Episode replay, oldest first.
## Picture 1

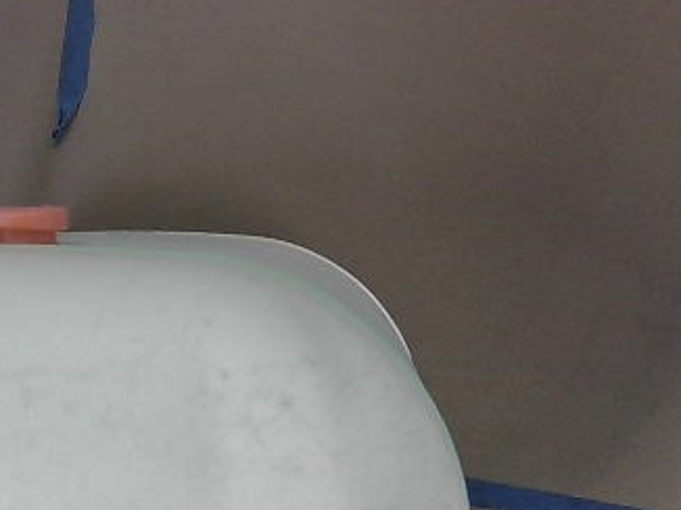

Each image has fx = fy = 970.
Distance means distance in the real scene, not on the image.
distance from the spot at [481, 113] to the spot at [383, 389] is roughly 186 millimetres
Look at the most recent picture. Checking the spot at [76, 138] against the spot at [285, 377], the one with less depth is the spot at [285, 377].
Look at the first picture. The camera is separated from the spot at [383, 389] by 167 millimetres.
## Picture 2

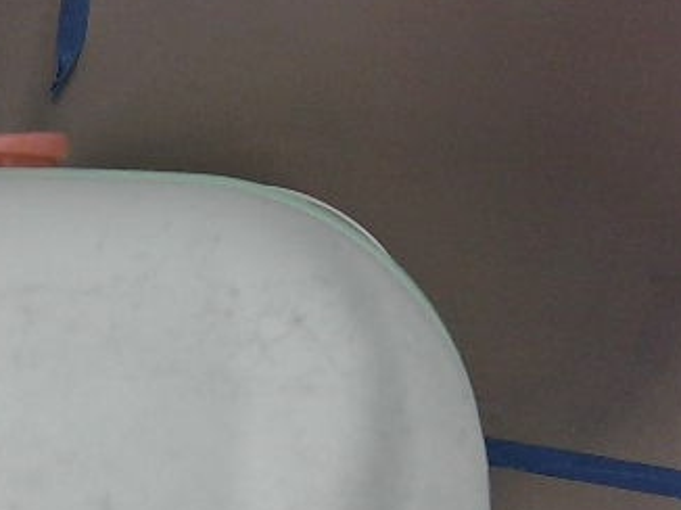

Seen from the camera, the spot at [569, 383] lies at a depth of 338 millimetres.
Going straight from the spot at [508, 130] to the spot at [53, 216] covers 205 millimetres.
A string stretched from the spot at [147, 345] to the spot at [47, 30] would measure 216 millimetres.
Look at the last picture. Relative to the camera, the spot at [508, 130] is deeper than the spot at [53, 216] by 174 millimetres.
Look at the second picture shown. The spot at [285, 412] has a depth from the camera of 152 millimetres.
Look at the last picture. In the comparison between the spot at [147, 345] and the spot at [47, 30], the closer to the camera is the spot at [147, 345].
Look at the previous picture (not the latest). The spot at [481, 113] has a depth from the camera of 335 millimetres.
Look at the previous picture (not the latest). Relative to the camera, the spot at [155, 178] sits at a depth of 340 millimetres.
